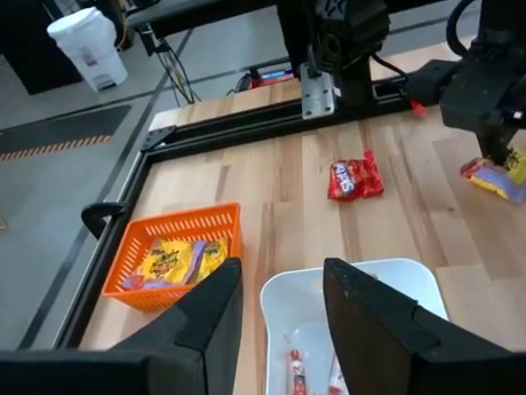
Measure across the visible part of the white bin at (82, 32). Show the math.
Physical size ≈ 48.7 cm
Edge pixels: (73, 63), (115, 29)
Size in the image = sqrt((115 - 73)^2 + (63 - 29)^2) = 54 px
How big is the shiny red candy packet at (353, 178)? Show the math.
Physical size ≈ 6.8 cm
Edge pixels: (328, 187), (379, 170)
Size in the image = sqrt((379 - 328)^2 + (187 - 170)^2) = 54 px
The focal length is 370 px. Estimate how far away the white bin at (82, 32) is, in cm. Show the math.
Distance from the camera = focal length * physical size / size in the image = 370 * 48.7 / 54 = 333.7 cm
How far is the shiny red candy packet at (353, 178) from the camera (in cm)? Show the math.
Distance from the camera = focal length * physical size / size in the image = 370 * 6.8 / 54 = 46.6 cm
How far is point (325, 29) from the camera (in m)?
0.488
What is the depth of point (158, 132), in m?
0.703
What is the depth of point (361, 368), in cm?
7.8
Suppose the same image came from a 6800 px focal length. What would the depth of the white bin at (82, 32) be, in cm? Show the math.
Distance from the camera = focal length * physical size / size in the image = 6800 * 48.7 / 54 = 6132.6 cm
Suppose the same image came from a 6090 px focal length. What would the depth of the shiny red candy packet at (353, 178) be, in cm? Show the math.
Distance from the camera = focal length * physical size / size in the image = 6090 * 6.8 / 54 = 766.9 cm
